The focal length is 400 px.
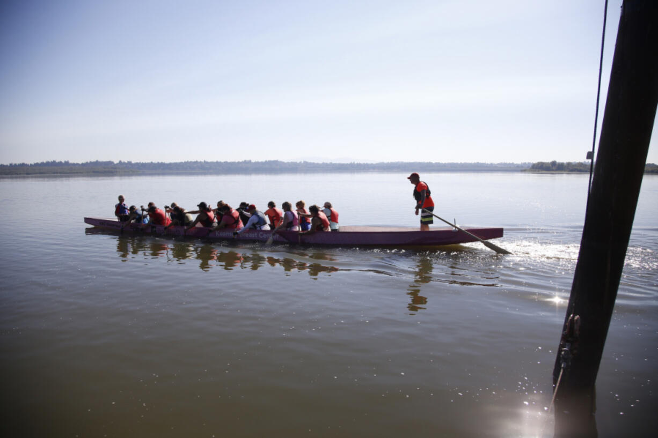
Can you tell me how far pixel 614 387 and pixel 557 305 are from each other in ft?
8.44

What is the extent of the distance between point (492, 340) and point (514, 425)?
1783mm

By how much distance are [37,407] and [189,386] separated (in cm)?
157

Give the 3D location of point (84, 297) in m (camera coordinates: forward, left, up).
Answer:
(7.68, 4.75, -1.52)

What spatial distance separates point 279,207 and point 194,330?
89.2 ft

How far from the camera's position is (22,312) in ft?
22.6

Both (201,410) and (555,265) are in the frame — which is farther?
(555,265)

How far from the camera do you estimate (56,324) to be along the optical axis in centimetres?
636

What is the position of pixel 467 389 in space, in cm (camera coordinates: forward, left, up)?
(434, -152, -187)

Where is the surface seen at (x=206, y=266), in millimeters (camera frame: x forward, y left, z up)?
(10172, 3139, -1214)

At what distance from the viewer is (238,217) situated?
1356cm

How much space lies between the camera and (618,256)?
129 inches

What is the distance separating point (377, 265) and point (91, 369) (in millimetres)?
6485

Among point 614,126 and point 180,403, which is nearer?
point 614,126

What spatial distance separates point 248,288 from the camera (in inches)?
319

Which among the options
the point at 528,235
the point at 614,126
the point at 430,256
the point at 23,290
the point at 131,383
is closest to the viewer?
the point at 614,126

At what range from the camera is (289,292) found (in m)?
7.82

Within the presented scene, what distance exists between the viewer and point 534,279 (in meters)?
8.30

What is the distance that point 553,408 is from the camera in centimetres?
392

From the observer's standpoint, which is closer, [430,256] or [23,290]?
[23,290]

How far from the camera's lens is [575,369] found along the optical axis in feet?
12.0

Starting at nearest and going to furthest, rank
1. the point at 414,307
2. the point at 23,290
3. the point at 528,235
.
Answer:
the point at 414,307 < the point at 23,290 < the point at 528,235

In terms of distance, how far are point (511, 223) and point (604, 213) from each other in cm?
1574
